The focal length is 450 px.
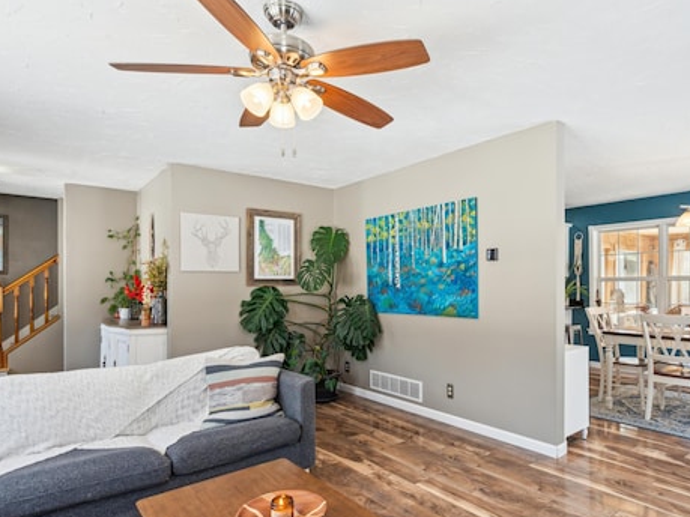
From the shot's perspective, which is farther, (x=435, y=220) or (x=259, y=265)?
(x=259, y=265)

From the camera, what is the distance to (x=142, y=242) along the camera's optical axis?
18.9 feet

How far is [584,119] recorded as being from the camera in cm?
315

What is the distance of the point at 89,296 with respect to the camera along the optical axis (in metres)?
5.66

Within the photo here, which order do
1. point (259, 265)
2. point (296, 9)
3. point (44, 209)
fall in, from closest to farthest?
point (296, 9), point (259, 265), point (44, 209)

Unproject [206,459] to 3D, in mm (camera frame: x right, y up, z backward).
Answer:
(-735, -1089, -2476)

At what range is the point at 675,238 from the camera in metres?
5.61

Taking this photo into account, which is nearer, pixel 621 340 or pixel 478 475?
pixel 478 475

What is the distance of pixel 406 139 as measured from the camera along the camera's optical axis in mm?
3713

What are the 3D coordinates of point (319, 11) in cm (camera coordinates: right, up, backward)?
(-10, 106, -202)

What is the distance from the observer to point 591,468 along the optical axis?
2.89m

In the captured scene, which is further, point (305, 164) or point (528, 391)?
point (305, 164)

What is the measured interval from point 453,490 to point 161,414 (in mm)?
1879

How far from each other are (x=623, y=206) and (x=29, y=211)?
8.34 m

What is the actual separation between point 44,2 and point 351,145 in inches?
87.5

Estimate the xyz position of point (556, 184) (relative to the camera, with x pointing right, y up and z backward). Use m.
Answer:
(1.57, 0.55, -3.21)

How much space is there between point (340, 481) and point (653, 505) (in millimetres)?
1874

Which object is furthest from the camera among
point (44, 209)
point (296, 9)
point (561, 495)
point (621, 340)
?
point (44, 209)

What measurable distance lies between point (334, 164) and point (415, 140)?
104 cm

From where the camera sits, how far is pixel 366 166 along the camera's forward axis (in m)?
4.56

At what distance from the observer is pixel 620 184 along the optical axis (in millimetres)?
5173

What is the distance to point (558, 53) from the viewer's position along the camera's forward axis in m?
2.28

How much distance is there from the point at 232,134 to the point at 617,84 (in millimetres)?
2755
